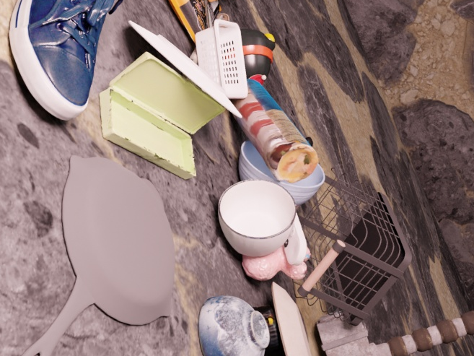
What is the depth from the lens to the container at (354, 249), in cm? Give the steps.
Edges: (356, 180), (356, 324)
Actual size parallel to the image plane ≈ 24.3 cm
Size in pixels = 324 - 180 = 144 px
Focal length ≈ 660 px
Depth = focal length · actual size / size in pixels = 660 · 24.3 / 144 = 111.4 cm
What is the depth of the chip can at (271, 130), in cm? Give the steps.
Edges: (247, 79), (317, 166)
Actual size parallel to the image plane ≈ 18.6 cm
Size in pixels = √((317 - 247)² + (166 - 79)²) = 112 px
Depth = focal length · actual size / size in pixels = 660 · 18.6 / 112 = 109.6 cm
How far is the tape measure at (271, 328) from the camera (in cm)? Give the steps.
Edges: (262, 306), (276, 348)
Actual size parallel to the image plane ≈ 6.2 cm
Size in pixels = √((276 - 262)² + (348 - 306)²) = 44 px
Depth = focal length · actual size / size in pixels = 660 · 6.2 / 44 = 93.0 cm
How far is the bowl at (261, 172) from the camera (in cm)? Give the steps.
Edges: (238, 160), (320, 187)
Actual size parallel to the image plane ≈ 14.8 cm
Size in pixels = √((320 - 238)² + (187 - 160)²) = 86 px
Depth = focal length · actual size / size in pixels = 660 · 14.8 / 86 = 113.6 cm
